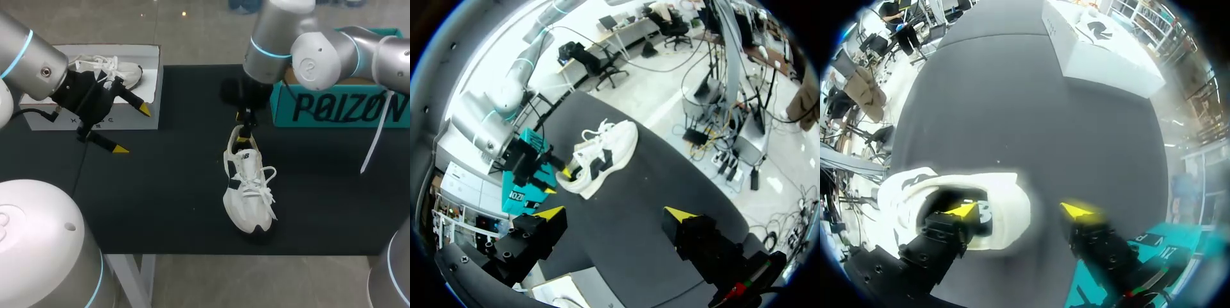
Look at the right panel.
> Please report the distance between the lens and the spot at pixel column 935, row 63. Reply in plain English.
I'd estimate 260 mm.
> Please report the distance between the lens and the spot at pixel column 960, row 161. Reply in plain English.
I'd estimate 204 mm.
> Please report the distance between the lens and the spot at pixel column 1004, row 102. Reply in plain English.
I'd estimate 225 mm.
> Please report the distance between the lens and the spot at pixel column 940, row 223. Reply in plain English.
I'd estimate 65 mm.
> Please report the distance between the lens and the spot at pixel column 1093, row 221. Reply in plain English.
I'd estimate 67 mm.
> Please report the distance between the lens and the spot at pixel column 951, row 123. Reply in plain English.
I'd estimate 218 mm.
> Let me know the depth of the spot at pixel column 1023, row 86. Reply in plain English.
The depth is 232 mm.
